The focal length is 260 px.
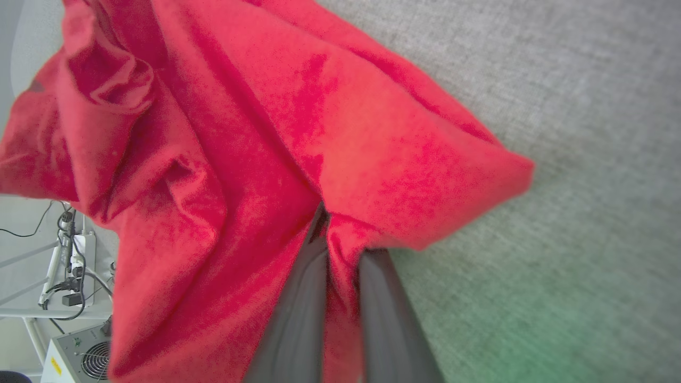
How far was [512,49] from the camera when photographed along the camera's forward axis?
82 millimetres

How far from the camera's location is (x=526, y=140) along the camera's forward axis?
0.079 meters

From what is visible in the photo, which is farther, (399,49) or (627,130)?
(399,49)

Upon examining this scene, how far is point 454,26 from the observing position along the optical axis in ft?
0.294

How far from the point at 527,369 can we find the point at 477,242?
41 millimetres

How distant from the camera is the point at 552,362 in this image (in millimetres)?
74

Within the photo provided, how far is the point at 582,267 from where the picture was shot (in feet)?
0.237

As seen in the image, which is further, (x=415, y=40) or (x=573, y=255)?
(x=415, y=40)

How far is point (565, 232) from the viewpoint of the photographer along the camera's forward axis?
7.4cm

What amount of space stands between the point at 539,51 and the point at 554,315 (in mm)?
81

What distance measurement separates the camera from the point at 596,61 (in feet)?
0.241

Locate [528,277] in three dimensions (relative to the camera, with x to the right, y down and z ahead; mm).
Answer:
(58, 28, 78)

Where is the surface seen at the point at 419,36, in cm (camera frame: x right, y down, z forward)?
(3.0, -5.5, 9.4)

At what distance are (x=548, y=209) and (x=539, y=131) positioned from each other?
24mm

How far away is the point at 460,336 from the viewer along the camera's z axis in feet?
0.277

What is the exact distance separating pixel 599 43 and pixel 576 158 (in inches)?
1.40

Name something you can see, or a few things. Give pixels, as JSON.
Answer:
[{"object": "garment", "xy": [240, 132]}]
